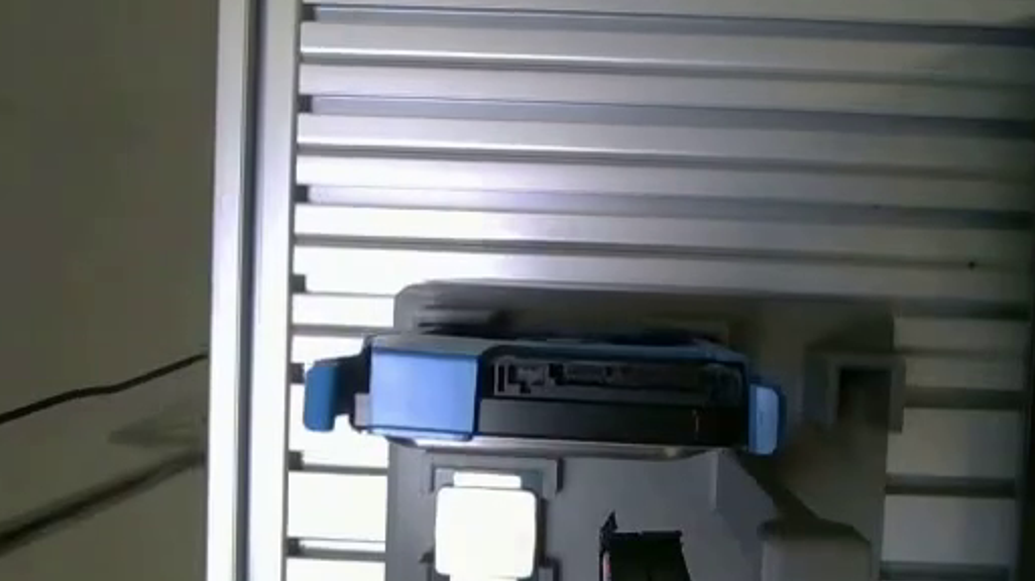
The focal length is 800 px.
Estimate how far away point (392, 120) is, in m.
0.349
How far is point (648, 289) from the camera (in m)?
0.349
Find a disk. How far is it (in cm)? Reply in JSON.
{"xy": [541, 394], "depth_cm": 19.7}
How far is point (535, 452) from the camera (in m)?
0.336
